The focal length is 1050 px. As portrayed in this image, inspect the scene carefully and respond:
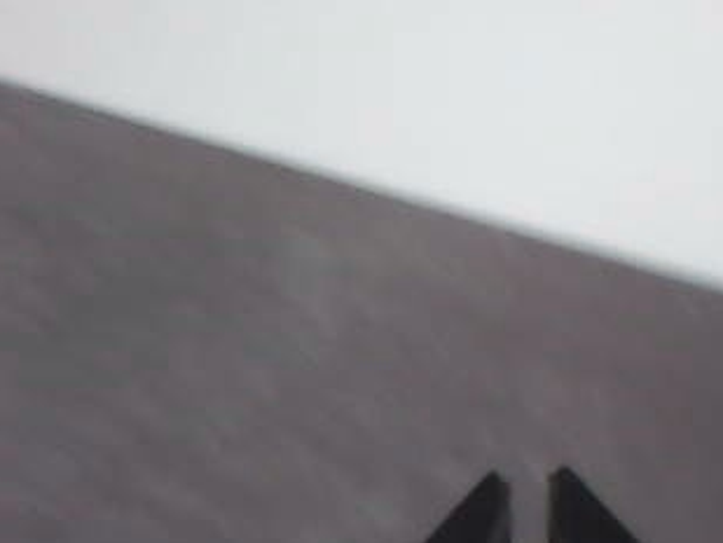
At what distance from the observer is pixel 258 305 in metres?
0.647

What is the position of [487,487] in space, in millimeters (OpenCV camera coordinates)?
(14, 24, 115)

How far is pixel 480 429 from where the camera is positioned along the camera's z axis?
1.860ft

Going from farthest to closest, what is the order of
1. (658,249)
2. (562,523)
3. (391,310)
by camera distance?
(658,249) > (391,310) > (562,523)

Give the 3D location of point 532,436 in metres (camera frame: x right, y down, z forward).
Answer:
(0.092, 0.090, 0.566)

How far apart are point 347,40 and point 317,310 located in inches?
9.21

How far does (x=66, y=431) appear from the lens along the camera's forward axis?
527 millimetres

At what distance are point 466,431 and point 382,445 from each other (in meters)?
0.049

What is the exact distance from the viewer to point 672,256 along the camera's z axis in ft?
2.495

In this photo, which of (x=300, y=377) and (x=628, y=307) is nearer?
(x=300, y=377)

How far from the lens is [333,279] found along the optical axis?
2.247 feet

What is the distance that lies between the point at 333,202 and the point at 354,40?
0.120 m

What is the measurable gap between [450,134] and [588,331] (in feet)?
0.652

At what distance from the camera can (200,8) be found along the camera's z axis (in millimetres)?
814

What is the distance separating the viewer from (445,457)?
1.781 feet

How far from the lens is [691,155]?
723 millimetres

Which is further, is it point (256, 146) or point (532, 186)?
point (256, 146)

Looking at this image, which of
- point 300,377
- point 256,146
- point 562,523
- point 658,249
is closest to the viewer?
point 562,523

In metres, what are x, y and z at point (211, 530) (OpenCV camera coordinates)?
(-0.064, 0.113, 0.480)

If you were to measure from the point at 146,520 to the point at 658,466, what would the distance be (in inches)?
10.36

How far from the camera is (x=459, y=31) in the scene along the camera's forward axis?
748mm

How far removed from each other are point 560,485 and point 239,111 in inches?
29.48

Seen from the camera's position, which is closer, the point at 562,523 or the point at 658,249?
the point at 562,523
